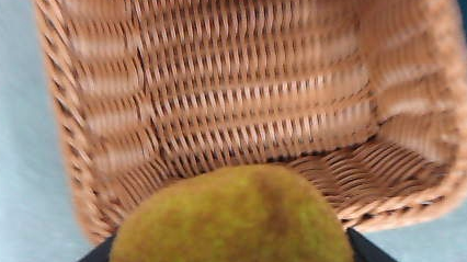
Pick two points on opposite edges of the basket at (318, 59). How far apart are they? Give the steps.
Physical size ≈ 19.8 cm
Opposite edges: (44, 51), (461, 33)
Size in the image = √((461 - 44)² + (51 - 33)²) = 417 px
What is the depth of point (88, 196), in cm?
24.1
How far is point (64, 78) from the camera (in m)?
0.24
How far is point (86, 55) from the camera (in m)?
0.25
